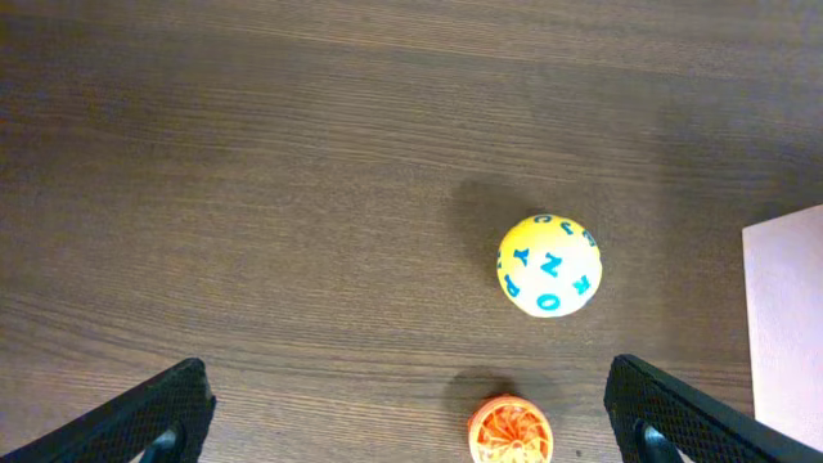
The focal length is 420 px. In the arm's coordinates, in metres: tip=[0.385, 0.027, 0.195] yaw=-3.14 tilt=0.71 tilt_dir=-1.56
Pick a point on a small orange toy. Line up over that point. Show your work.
Small orange toy: at (509, 431)
Spot straight below the gripper: (412, 354)
Gap right in the image ≈ 0.061 m
Gap up in the image ≈ -0.045 m
Image right, in the arm's axes = (cos(yaw), sin(yaw)) = (cos(-3.14), sin(-3.14)) = (-1.000, -0.002)
Image up, in the arm's axes = (-sin(yaw), cos(yaw)) = (0.002, -1.000)
Move = gap right · image right + gap up · image up = 0.061 · (-1.000, -0.002) + (-0.045) · (0.002, -1.000) = (-0.061, 0.045) m
Target = tip + move = (0.385, 0.027) + (-0.061, 0.045) = (0.324, 0.072) m
Distance to move = √((-0.061)² + 0.045²) = 0.076 m
Lined up already (within 0.02 m)? 0.076 ≥ 0.02, so no
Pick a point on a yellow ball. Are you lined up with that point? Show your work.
Yellow ball: at (549, 268)
Spot straight below the gripper: (412, 354)
Gap right in the image ≈ 0.080 m
Gap up in the image ≈ 0.051 m
Image right, in the arm's axes = (cos(yaw), sin(yaw)) = (cos(-3.14), sin(-3.14)) = (-1.000, -0.002)
Image up, in the arm's axes = (-sin(yaw), cos(yaw)) = (0.002, -1.000)
Move = gap right · image right + gap up · image up = 0.080 · (-1.000, -0.002) + 0.051 · (0.002, -1.000) = (-0.080, -0.051) m
Target = tip + move = (0.385, 0.027) + (-0.080, -0.051) = (0.305, -0.024) m
Distance to move = √((-0.080)² + (-0.051)²) = 0.095 m
Lined up (within 0.02 m)? 0.095 ≥ 0.02, so no
